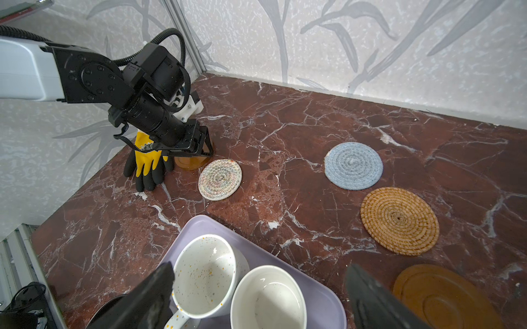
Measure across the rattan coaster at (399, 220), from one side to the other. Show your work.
Actual span ≈ 10.6 cm
Edges: (381, 245), (418, 196)
Span in the image = √((418 − 381)² + (245 − 196)²) = 61 px
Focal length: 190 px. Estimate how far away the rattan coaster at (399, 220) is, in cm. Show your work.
Distance = focal length × actual span ÷ span in the image = 190 × 10.6 ÷ 61 = 33.0 cm
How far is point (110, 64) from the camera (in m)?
0.246
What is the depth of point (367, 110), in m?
0.448
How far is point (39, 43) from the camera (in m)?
0.207
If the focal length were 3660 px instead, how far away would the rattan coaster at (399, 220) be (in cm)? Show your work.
Distance = focal length × actual span ÷ span in the image = 3660 × 10.6 ÷ 61 = 636.0 cm
